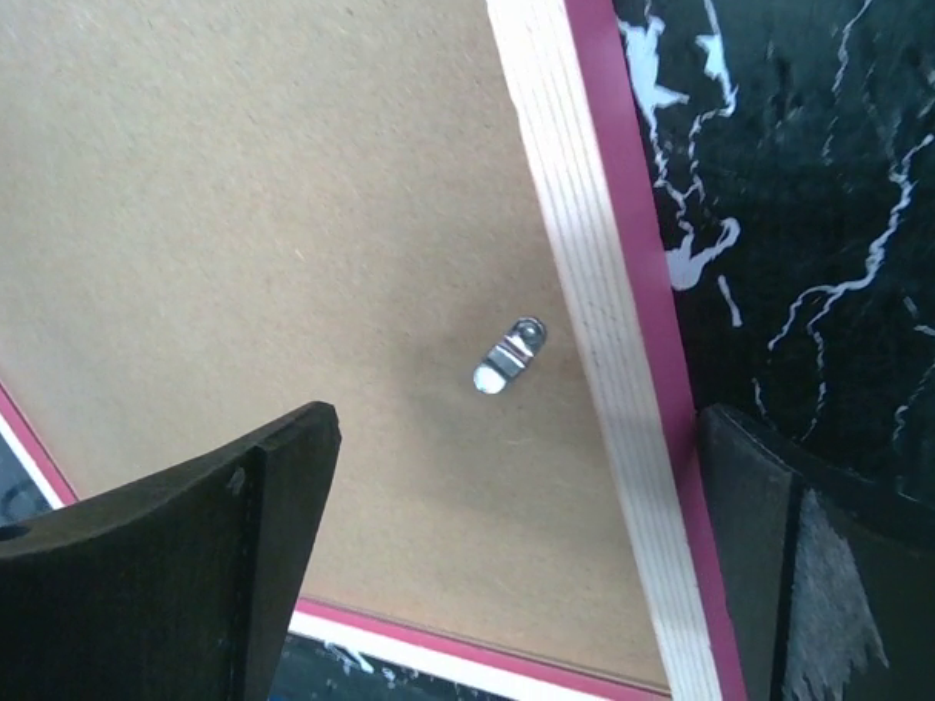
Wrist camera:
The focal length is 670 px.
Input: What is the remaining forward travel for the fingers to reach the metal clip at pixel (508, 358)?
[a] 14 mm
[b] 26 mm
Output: a
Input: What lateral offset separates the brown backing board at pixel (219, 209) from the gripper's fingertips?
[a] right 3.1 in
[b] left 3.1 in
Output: b
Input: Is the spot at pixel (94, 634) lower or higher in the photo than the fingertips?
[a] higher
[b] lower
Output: b
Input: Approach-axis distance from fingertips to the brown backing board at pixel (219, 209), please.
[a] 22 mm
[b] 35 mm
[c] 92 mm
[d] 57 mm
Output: d
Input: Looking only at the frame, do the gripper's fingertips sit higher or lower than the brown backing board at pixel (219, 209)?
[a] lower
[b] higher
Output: a
